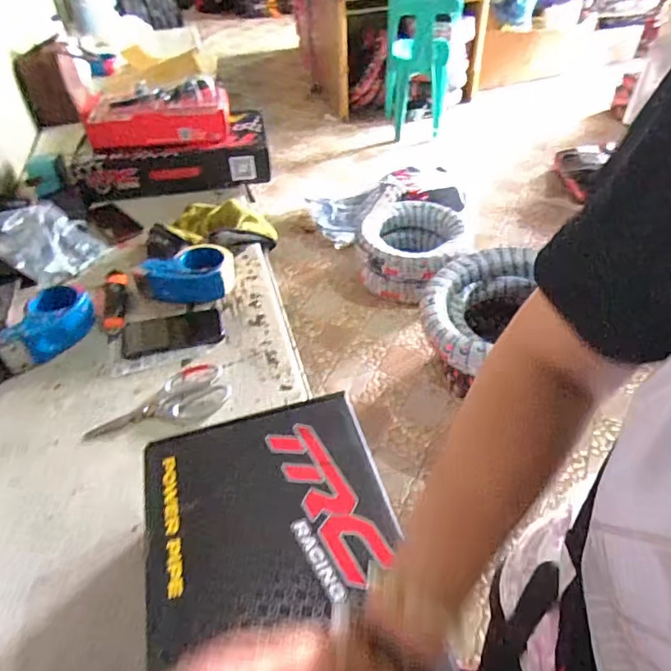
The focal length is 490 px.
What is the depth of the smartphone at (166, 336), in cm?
81.7
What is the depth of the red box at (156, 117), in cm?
115.0
